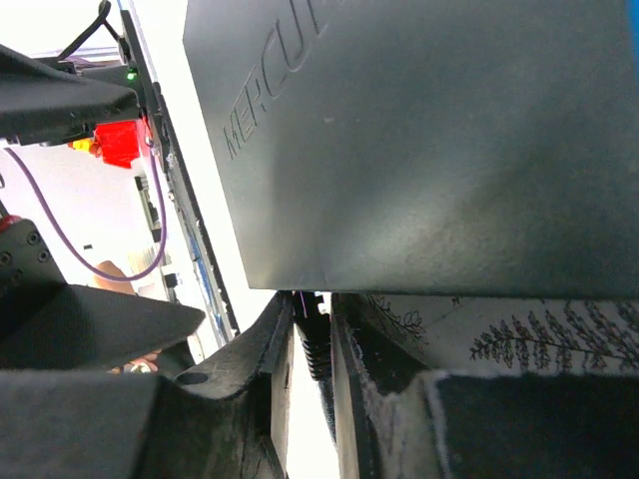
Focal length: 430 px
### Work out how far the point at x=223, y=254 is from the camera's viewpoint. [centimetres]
Roughly 34.0 cm.

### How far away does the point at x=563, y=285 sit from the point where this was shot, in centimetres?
Roughly 4.3 cm from the viewpoint.

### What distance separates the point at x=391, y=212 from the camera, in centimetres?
Looks like 6.6 cm.

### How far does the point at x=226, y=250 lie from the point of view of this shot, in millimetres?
It's about 326 mm away.

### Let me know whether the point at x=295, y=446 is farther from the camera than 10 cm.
Yes.

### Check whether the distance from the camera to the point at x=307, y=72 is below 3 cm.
No.

